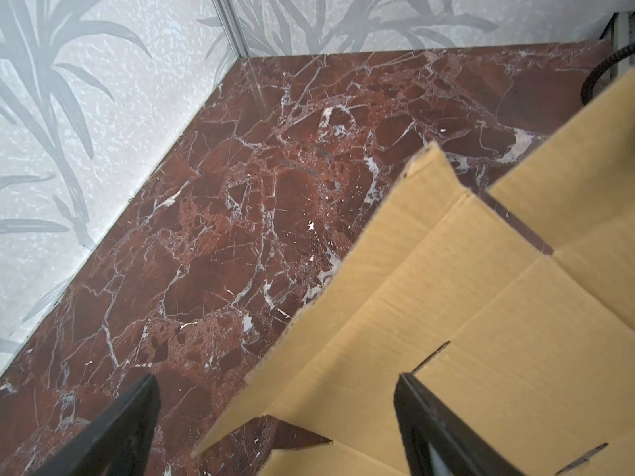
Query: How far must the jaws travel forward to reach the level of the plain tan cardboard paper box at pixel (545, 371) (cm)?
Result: 4.3 cm forward.
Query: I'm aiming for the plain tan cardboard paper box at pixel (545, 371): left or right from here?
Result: From what I can see, right.
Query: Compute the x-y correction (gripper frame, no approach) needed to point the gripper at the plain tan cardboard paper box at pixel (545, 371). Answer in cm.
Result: The gripper should go 15.6 cm right and 4.7 cm down.
